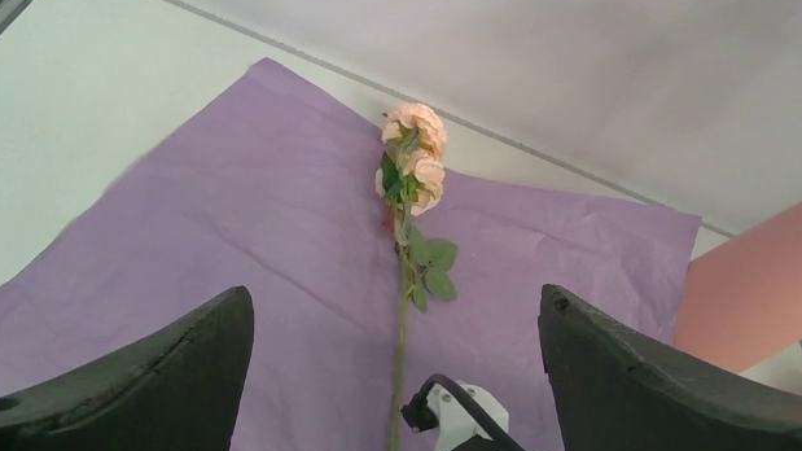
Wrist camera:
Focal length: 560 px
Question: Is the vase lost if only the left half of the frame is kept?
a. yes b. no
Answer: a

Question: In normalised coordinates running from -1 at the left edge to +1 at the right edge, is the vase's horizontal coordinate positive or negative?
a. negative b. positive
Answer: b

